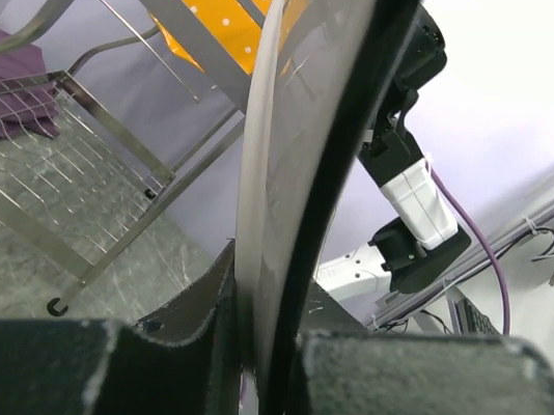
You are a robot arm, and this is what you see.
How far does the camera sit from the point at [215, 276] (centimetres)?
10.9

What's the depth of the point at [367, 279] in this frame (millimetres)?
542

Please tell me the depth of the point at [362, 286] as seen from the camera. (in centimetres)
54.9

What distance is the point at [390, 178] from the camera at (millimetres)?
427

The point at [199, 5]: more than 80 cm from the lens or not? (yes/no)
no

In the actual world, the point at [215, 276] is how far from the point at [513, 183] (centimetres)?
82.1

